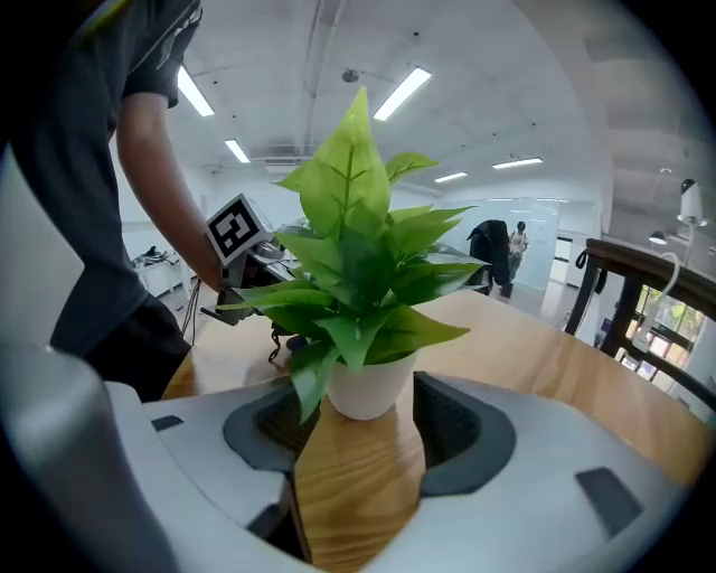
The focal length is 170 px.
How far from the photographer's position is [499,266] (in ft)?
4.72

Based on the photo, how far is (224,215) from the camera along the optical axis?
0.534ft

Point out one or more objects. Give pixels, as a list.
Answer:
- white pot (369, 391)

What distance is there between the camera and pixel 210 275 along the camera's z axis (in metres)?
0.18

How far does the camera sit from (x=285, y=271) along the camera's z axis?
226 millimetres

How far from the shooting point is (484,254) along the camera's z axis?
1470 mm

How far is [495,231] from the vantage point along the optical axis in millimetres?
1330

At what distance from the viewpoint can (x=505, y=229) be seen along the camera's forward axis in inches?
51.70
